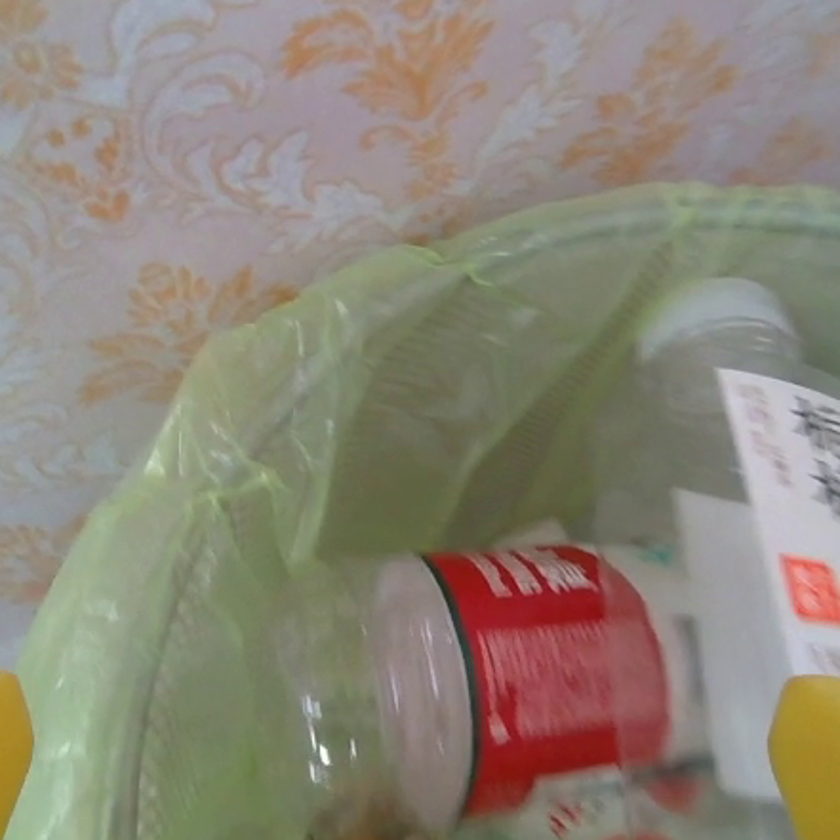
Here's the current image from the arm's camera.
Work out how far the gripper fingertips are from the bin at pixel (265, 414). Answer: about 8.4 centimetres
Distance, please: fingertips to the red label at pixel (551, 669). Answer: about 8.8 centimetres
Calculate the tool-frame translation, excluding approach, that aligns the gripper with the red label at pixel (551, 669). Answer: right 3.5 centimetres and down 5.2 centimetres
